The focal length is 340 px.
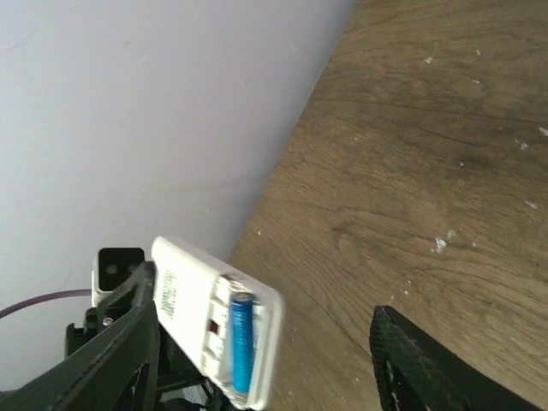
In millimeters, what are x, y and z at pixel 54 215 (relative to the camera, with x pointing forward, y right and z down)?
(529, -349, 16)

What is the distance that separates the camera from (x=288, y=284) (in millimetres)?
501

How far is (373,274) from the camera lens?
0.396 metres

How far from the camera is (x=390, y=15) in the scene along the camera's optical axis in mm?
517

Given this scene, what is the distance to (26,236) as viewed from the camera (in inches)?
20.48

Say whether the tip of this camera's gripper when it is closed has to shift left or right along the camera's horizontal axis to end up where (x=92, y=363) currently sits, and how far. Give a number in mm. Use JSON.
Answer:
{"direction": "left", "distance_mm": 36}

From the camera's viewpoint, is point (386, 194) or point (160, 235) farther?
point (160, 235)

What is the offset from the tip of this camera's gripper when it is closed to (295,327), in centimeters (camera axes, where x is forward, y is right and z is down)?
(36.7, 3.1, 13.5)

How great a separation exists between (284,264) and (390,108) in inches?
10.79

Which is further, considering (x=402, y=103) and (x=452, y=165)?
(x=402, y=103)

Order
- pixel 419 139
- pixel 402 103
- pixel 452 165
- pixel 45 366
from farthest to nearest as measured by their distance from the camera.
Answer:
pixel 45 366 > pixel 402 103 > pixel 419 139 > pixel 452 165

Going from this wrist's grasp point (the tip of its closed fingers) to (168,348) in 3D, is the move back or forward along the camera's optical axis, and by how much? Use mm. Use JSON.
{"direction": "forward", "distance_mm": 140}

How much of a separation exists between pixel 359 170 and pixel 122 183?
0.388 meters

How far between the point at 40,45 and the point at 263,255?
1.448 ft

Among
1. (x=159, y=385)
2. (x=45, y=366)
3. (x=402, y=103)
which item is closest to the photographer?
(x=159, y=385)

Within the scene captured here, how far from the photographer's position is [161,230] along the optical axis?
2.067 feet

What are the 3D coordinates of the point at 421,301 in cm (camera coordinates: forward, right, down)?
(34.3, 15.4, 10.0)

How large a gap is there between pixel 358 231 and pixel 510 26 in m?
0.284

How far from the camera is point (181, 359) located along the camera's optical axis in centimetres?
23.4

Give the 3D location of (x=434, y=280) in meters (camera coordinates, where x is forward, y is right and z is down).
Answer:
(0.340, 0.166, 0.077)

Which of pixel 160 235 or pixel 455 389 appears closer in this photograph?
pixel 455 389

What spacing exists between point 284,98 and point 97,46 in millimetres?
330

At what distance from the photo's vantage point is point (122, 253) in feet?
0.997

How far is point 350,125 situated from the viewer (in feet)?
1.667

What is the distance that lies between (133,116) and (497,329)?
0.549m

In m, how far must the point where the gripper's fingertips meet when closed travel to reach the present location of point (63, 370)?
0.053

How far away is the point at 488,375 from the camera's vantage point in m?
0.282
